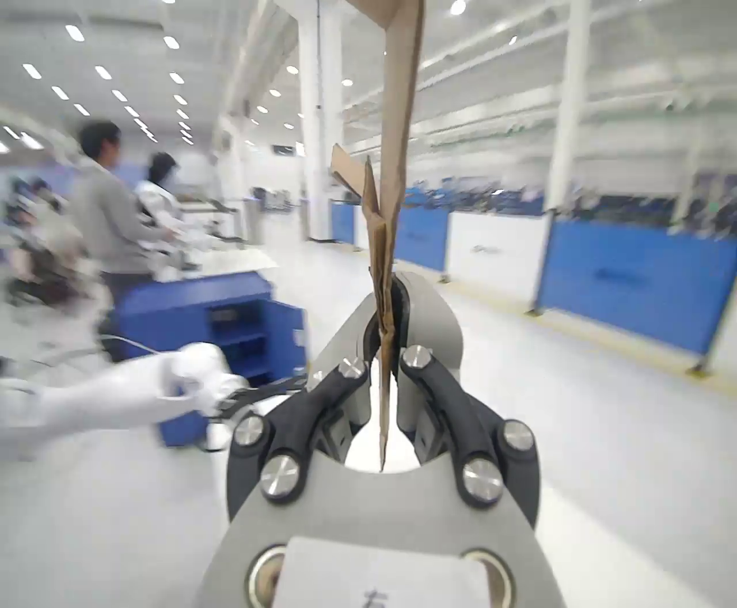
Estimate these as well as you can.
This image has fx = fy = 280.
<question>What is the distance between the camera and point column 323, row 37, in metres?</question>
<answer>3.827 m.</answer>
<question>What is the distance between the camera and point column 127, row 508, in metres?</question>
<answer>1.016 m.</answer>
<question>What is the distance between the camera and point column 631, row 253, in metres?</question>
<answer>2.342 m.</answer>
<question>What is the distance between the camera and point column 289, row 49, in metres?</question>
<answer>4.303 m.</answer>
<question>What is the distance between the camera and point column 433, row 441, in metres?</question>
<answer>0.077 m.</answer>
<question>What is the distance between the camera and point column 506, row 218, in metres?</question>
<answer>3.329 m.</answer>
